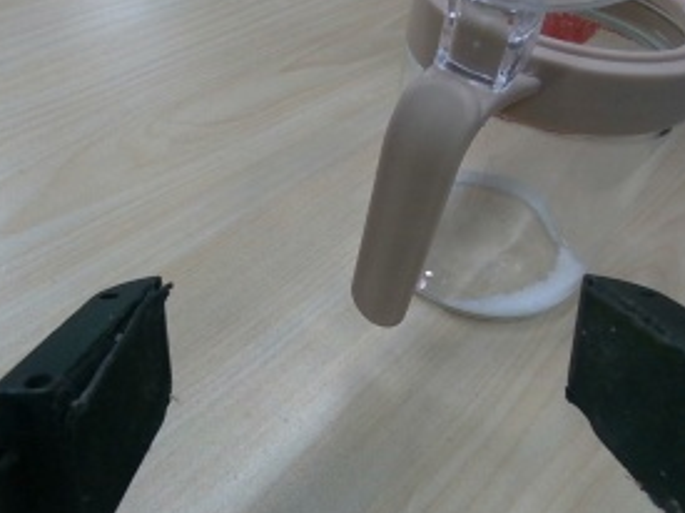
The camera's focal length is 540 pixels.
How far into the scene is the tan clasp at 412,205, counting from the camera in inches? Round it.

roughly 5 inches

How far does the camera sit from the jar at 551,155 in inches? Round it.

roughly 6 inches

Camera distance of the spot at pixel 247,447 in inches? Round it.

roughly 6 inches

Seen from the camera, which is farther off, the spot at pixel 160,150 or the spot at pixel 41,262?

the spot at pixel 160,150

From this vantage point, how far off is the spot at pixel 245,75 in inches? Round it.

roughly 11 inches

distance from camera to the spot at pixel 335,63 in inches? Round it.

roughly 11 inches

